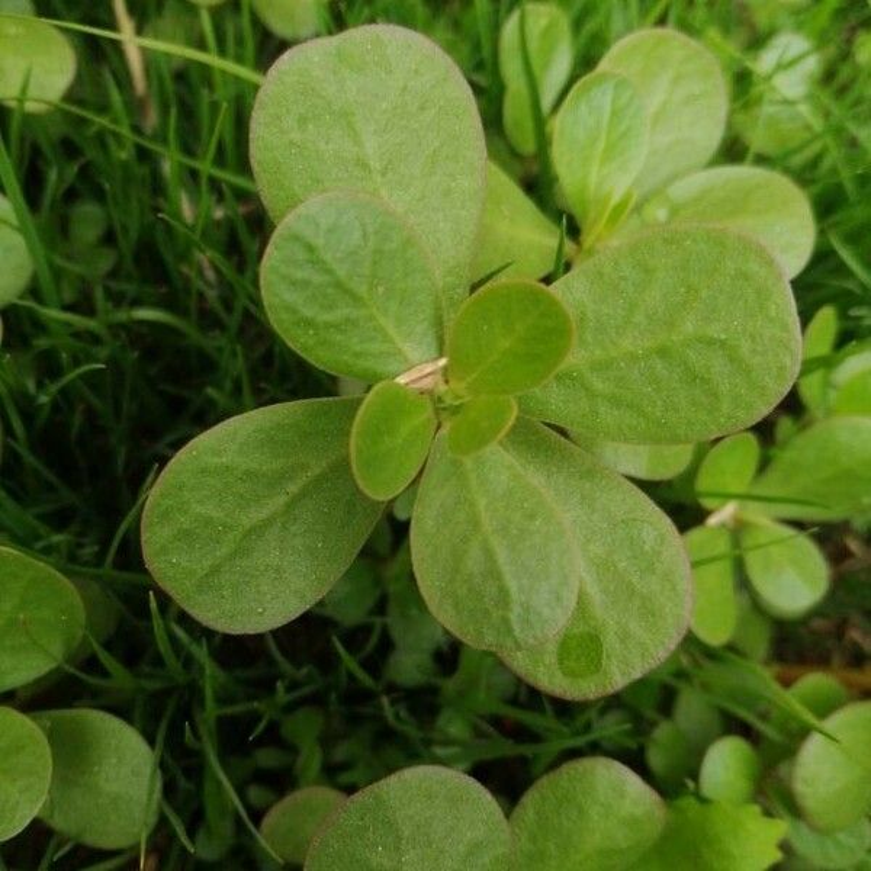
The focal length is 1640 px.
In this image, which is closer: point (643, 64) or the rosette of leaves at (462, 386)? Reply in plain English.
Going with the rosette of leaves at (462, 386).
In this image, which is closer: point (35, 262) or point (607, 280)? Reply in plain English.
Going with point (607, 280).
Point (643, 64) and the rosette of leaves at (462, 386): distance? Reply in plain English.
Around 0.041 metres, point to point.
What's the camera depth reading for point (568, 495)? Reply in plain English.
Approximately 0.122 metres.
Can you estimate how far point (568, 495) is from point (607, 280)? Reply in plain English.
That's roughly 0.016 metres.
